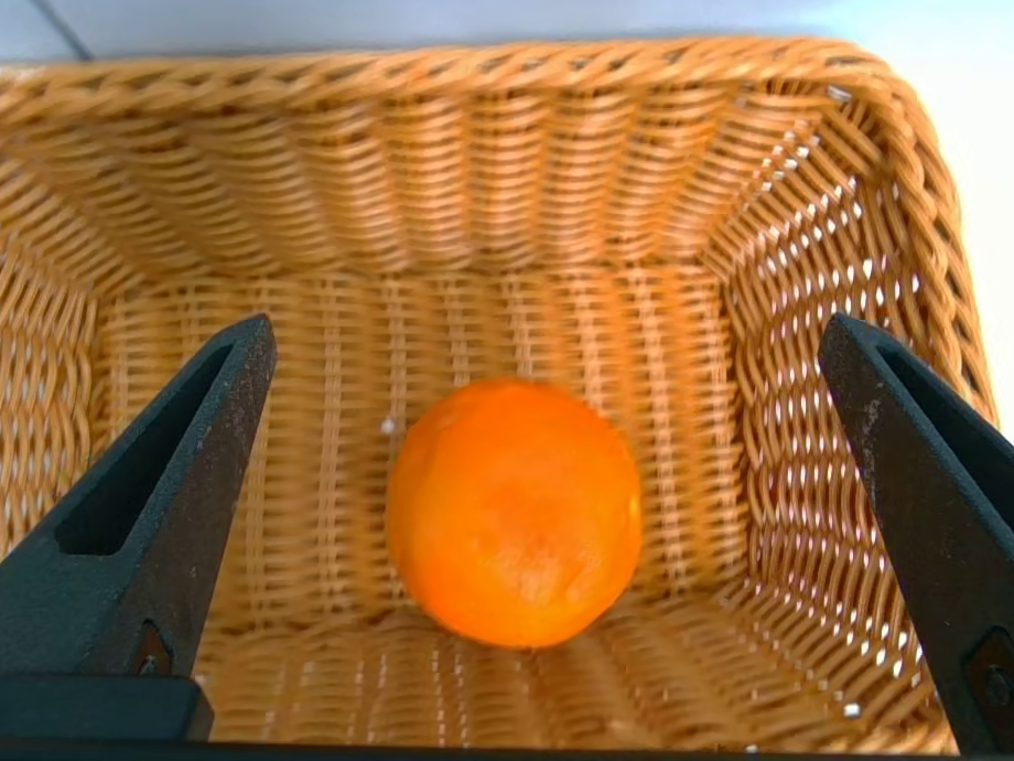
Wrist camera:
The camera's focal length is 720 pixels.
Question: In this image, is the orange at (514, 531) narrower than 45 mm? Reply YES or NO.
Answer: NO

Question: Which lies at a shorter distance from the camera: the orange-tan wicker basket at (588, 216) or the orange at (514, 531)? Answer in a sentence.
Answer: Between the orange-tan wicker basket at (588, 216) and the orange at (514, 531), the one that comes first in depth is the orange.

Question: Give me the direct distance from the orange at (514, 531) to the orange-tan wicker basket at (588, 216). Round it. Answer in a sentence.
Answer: The segment joining the orange at (514, 531) and the orange-tan wicker basket at (588, 216) has a length of 11 cm.

